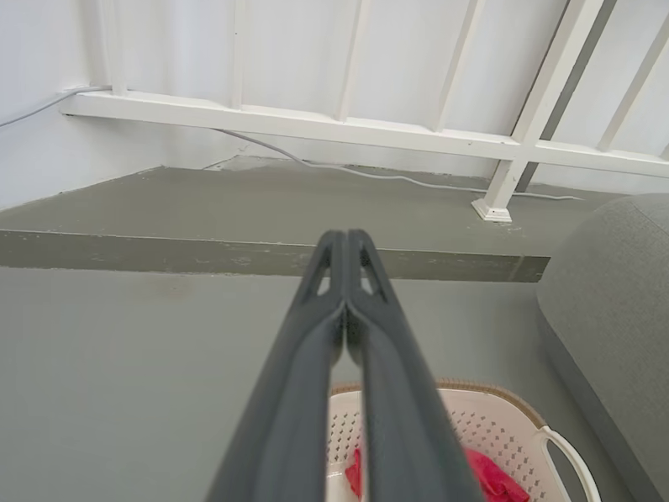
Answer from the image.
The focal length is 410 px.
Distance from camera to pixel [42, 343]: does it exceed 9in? Yes.
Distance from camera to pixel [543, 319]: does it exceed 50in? No.
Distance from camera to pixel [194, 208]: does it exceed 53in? No.
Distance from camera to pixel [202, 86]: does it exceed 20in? Yes.
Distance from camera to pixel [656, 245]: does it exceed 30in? No.
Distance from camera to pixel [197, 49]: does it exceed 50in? No.
